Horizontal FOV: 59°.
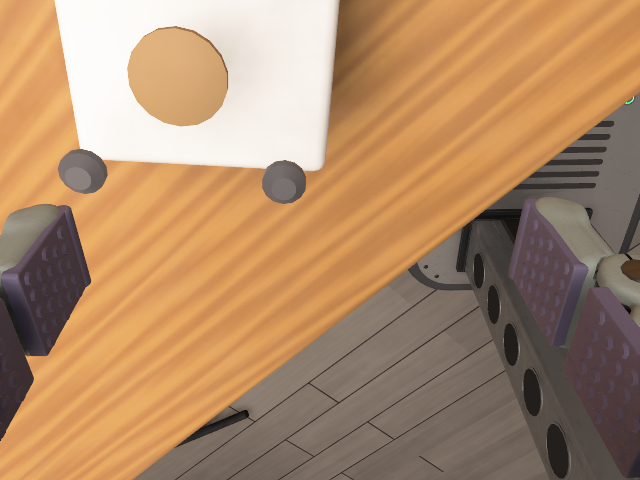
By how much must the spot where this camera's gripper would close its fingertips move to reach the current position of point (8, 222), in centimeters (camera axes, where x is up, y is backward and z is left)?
(0.3, 1.6, 6.4)

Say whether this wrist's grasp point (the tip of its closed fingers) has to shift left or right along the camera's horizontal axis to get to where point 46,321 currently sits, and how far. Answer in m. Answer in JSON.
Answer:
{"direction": "left", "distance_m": 0.053}

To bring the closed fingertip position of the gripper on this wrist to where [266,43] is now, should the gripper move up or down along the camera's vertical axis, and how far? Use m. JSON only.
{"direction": "up", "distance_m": 0.085}

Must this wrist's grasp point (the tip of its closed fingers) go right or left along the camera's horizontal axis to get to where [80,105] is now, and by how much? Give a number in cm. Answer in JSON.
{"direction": "left", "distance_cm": 10.5}

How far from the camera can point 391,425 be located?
1.669m

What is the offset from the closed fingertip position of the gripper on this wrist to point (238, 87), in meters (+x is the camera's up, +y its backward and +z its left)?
(0.069, -0.116, 0.032)

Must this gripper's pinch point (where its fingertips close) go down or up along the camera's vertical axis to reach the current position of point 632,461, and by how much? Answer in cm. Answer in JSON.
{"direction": "down", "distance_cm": 3.7}

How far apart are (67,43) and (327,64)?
11.3 centimetres

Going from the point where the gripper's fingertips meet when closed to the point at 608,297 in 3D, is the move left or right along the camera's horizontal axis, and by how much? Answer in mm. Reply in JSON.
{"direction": "right", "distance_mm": 58}

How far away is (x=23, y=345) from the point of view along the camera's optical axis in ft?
0.393

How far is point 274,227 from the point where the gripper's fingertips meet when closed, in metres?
0.265

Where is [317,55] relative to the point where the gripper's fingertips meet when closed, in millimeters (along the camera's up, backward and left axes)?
(81, -109, -4)

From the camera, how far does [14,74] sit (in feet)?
1.112

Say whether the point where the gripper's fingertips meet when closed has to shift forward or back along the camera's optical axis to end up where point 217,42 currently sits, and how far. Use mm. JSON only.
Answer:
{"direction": "forward", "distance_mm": 105}

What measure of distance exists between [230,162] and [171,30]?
89 millimetres

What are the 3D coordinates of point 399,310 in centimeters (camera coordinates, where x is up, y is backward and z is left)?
(-17.7, -142.3, -20.0)

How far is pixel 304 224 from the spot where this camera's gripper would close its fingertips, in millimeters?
263

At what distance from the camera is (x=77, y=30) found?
0.788ft

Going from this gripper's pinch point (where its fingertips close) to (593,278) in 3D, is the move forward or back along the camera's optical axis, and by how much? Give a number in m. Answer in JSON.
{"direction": "back", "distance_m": 0.027}

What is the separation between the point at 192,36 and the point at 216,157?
8.4 cm
